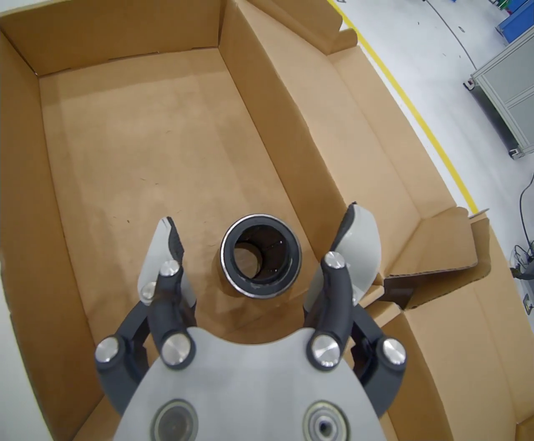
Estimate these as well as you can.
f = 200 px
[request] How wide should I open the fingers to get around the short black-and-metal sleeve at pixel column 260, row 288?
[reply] 5.2 centimetres
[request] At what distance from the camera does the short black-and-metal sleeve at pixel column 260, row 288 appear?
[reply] 11.7 centimetres
